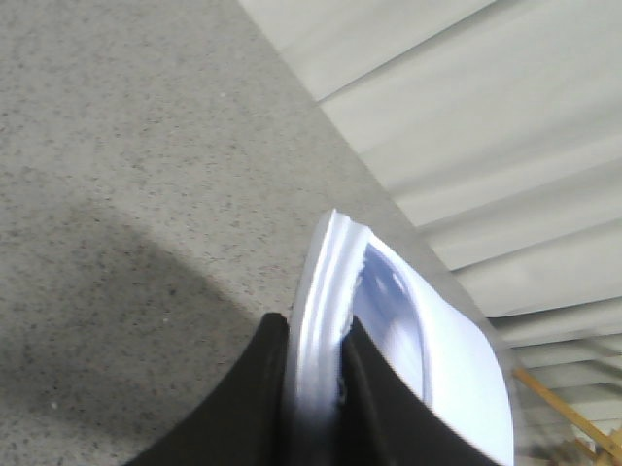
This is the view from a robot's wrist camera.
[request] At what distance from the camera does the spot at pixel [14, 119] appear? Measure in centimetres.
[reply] 24.4 centimetres
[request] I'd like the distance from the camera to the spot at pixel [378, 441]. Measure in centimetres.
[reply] 6.7 centimetres
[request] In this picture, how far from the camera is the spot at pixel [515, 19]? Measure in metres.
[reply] 0.441 metres
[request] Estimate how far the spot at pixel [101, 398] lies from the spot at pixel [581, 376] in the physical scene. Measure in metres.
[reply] 1.094 metres
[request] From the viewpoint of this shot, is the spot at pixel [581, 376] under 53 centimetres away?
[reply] No
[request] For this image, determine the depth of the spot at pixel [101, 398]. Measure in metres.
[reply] 0.238 metres
